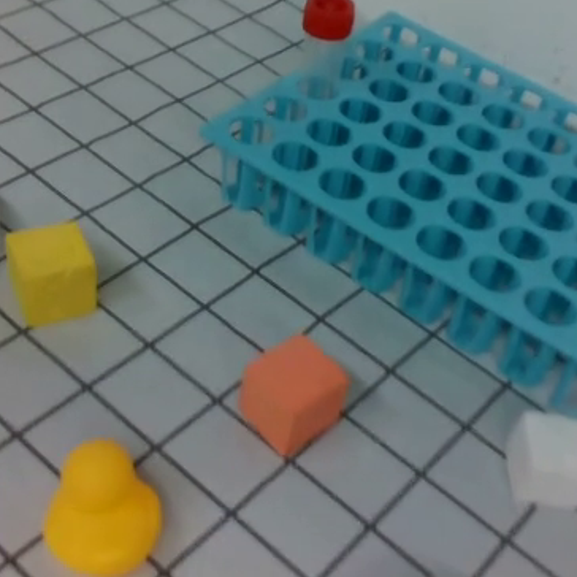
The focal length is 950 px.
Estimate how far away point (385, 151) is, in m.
0.529
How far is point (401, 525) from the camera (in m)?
0.422
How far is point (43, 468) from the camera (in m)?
0.413
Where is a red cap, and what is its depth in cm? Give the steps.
Position in the image: (330, 13)
Opposite edges: (303, 15), (354, 15)
Apparent size = 354 - 303 = 51 px
True size ~ 3.1 cm
Distance = focal length * true size / apparent size = 950 * 3.1 / 51 = 57.7 cm
